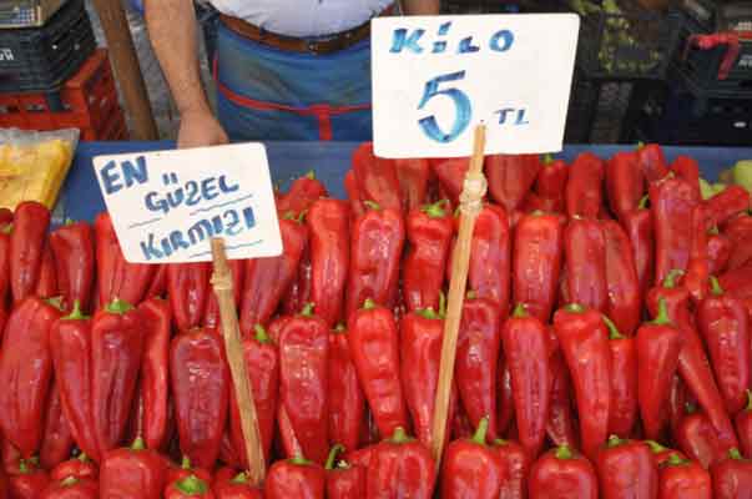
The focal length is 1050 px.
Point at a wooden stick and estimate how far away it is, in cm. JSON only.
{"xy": [459, 287], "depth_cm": 99.3}
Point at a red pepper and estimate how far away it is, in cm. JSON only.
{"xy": [306, 382], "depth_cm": 110.2}
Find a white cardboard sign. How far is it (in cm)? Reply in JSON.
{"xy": [472, 84], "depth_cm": 99.8}
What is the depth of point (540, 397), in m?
1.112
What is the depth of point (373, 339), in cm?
110.1
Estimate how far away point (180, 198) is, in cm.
97.7
